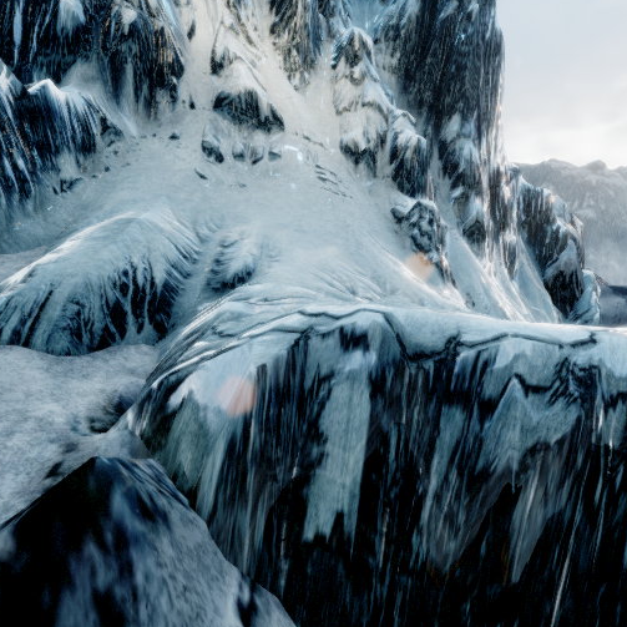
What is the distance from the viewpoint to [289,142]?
4884mm

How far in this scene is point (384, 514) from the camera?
1.35 m

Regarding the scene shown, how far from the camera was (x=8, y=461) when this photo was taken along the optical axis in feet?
4.44

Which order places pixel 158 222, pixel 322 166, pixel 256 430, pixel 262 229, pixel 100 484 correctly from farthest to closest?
pixel 322 166 > pixel 262 229 > pixel 158 222 > pixel 256 430 > pixel 100 484

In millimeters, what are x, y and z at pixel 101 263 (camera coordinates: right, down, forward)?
(-1180, -277, 2341)

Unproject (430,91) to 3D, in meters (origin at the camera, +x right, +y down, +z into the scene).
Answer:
(2.11, -3.95, 7.08)

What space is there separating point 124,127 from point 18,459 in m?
3.53

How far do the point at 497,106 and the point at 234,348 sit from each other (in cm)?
832

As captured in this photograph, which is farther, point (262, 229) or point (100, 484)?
point (262, 229)

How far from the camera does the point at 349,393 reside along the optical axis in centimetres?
131

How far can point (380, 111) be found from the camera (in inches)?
230

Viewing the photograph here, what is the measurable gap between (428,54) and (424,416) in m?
7.86

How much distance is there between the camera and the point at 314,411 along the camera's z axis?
130 cm

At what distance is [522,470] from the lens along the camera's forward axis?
1.30m

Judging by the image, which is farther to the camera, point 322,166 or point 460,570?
point 322,166

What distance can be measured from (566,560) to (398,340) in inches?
37.7

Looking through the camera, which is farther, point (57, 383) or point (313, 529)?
point (57, 383)

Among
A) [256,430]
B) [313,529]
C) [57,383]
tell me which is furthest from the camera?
[57,383]

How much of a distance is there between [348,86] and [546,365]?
19.2 feet

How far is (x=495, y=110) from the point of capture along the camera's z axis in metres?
7.44

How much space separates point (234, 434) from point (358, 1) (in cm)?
946

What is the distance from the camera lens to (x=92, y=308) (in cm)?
215

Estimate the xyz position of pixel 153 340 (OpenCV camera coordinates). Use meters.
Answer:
(-0.89, 0.16, 2.32)
